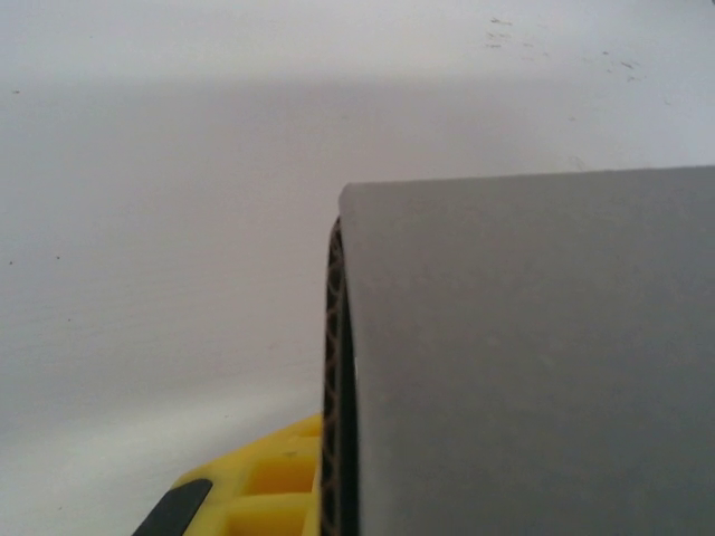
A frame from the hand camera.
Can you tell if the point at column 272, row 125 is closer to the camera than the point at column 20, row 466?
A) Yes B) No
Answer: B
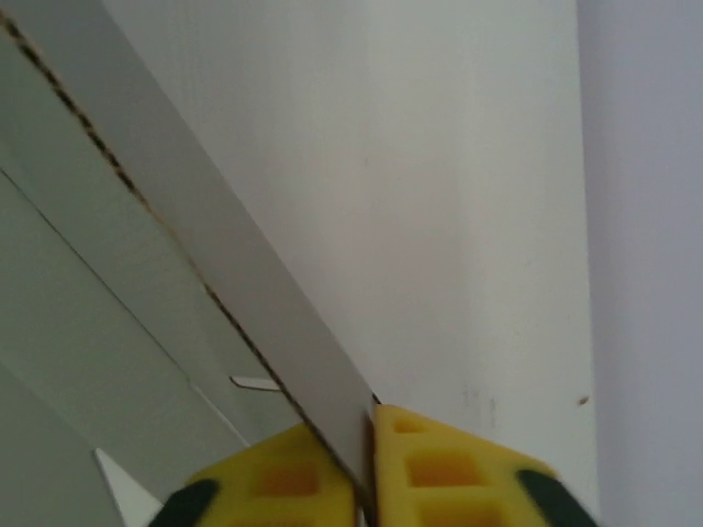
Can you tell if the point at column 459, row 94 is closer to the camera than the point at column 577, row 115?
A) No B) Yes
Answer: B
